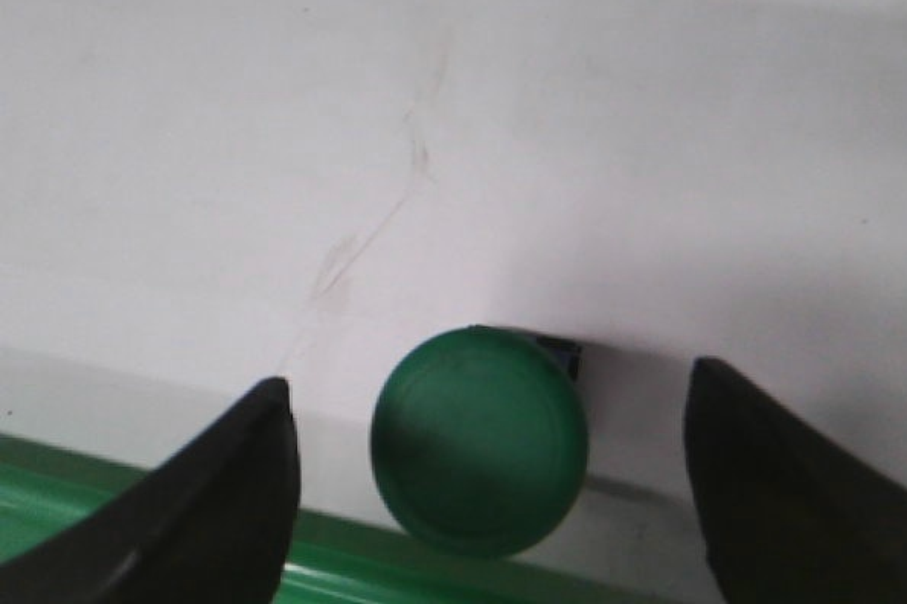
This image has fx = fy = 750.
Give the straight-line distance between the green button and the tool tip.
16mm
